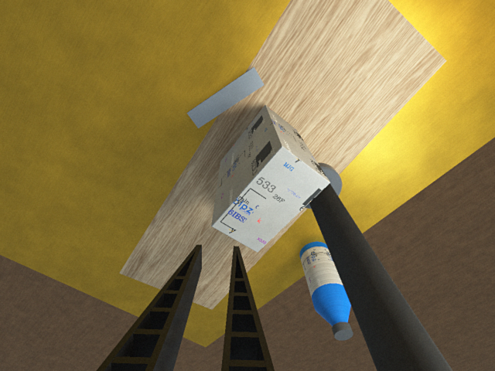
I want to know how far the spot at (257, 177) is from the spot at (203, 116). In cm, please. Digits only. 19.7
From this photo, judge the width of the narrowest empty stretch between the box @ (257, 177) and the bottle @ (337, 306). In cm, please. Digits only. 19.7
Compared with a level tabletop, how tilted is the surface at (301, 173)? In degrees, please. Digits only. 0
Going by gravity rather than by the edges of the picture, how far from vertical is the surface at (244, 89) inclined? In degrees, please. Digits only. 90
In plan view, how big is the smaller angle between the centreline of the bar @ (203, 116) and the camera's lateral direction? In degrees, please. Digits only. 32
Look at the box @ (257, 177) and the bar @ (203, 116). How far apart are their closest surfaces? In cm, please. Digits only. 2.7
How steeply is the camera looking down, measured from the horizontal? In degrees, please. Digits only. 61
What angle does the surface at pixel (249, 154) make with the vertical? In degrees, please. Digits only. 0
